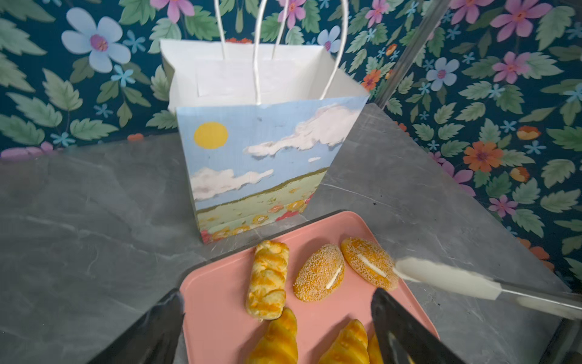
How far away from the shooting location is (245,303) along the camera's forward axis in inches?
11.88

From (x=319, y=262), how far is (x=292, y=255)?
66mm

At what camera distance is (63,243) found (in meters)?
0.33

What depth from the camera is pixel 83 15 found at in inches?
12.48

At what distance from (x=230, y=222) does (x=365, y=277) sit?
257 millimetres

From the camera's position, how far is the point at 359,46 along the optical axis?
1.965 feet

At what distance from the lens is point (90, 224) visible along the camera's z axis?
1.146ft

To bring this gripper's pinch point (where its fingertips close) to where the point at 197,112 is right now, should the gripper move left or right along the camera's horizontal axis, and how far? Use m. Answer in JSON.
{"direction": "left", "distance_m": 0.066}

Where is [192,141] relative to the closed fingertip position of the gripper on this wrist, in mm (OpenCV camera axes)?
(-77, -87, 90)

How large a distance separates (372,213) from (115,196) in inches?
21.47

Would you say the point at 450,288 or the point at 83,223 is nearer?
the point at 450,288

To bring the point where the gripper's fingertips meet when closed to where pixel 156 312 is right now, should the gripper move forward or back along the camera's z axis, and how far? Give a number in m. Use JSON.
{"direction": "back", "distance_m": 0.020}

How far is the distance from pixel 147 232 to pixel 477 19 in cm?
93.2

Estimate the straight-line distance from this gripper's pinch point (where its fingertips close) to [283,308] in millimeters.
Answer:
249

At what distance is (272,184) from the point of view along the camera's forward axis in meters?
0.29

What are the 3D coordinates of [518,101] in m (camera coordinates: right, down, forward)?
(0.612, -0.199, 0.519)

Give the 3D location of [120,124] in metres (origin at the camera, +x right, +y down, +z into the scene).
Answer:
(-0.357, -0.126, 0.456)

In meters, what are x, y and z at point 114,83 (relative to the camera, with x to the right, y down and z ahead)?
(-0.323, -0.186, 0.398)

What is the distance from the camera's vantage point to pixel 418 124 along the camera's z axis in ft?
2.43

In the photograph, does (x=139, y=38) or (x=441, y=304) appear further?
(x=441, y=304)

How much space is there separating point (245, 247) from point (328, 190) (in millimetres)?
238

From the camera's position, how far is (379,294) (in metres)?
0.09

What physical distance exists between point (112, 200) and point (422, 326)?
477 millimetres

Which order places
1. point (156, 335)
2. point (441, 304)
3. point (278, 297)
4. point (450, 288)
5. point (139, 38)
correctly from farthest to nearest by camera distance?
point (441, 304)
point (139, 38)
point (278, 297)
point (450, 288)
point (156, 335)

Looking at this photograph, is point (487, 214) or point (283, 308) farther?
point (487, 214)

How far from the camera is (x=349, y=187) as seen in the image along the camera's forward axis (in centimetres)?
51.9

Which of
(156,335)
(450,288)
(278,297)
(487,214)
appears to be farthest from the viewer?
(487,214)
